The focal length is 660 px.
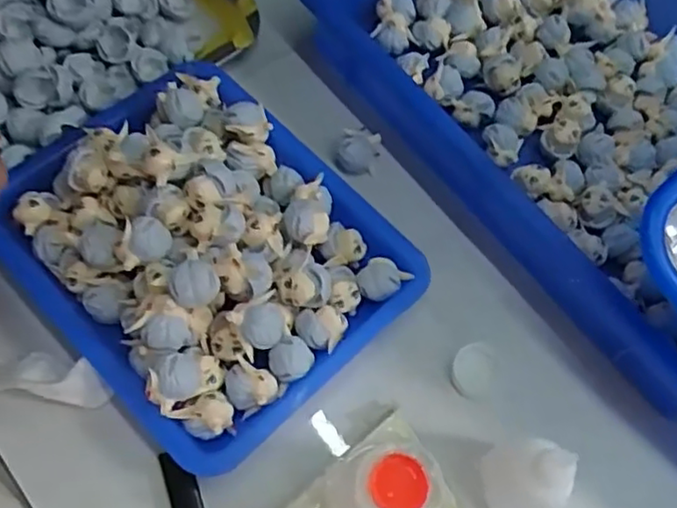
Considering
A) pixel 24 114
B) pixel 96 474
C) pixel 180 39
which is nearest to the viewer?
pixel 96 474

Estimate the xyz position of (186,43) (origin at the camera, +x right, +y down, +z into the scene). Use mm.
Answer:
(-100, -138, 446)

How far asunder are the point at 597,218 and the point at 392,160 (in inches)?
5.35

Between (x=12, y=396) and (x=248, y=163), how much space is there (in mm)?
176

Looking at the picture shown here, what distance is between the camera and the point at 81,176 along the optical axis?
1.210 ft

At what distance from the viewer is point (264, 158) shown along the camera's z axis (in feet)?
1.279

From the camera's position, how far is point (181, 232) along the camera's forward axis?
1.188ft

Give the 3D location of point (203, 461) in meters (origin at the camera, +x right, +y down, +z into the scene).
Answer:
(-0.066, 0.102, 0.325)

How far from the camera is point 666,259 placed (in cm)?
28.1

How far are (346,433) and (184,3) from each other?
0.309 meters

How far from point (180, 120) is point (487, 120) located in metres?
0.199

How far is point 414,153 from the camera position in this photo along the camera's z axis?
42.2 cm

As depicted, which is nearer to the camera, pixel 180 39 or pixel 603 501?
pixel 603 501

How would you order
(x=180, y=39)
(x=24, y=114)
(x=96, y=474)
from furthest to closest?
(x=180, y=39) > (x=24, y=114) > (x=96, y=474)

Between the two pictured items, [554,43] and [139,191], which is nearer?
[139,191]

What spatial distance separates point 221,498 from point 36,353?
128 millimetres

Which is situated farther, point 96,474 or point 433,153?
point 433,153

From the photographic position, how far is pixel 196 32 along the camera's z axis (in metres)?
0.456

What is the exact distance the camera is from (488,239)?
0.413 metres

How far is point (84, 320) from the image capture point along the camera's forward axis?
36.9 cm

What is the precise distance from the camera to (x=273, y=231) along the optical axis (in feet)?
1.188

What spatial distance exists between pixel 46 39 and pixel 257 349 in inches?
9.07

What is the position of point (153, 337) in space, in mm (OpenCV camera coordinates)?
(-92, 42, 337)
